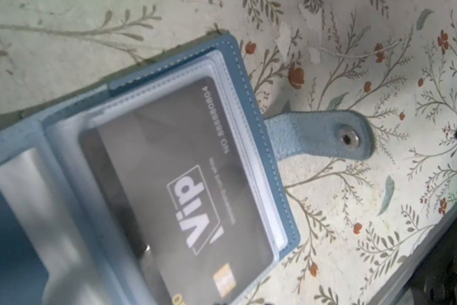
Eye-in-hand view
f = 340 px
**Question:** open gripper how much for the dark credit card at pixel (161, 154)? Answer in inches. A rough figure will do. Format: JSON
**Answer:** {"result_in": 2}

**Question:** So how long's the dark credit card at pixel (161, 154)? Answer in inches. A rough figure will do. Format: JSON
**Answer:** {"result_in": 3}

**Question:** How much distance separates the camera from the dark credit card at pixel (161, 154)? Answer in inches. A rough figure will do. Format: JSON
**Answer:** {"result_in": 5}

